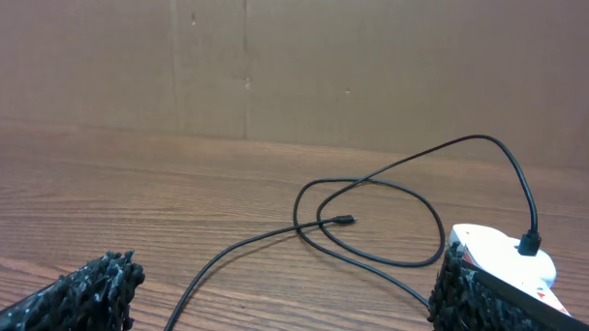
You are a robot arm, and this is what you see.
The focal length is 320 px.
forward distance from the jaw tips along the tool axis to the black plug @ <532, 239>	14.8cm
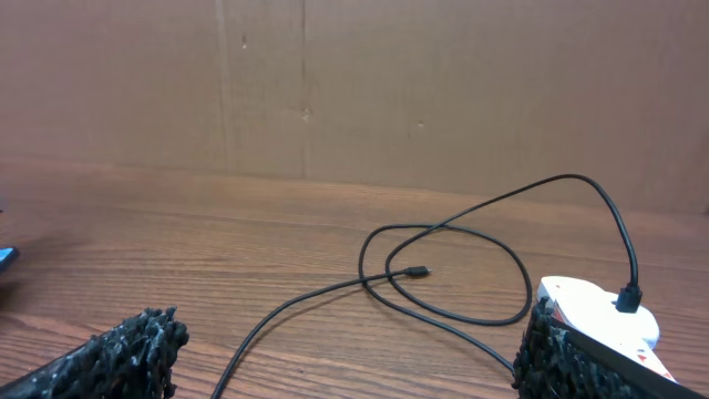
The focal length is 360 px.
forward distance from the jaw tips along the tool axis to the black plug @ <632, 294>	14.8cm
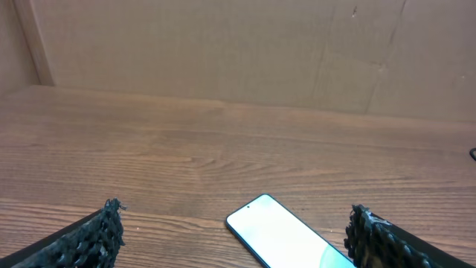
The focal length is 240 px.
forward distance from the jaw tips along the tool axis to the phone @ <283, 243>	12.1cm
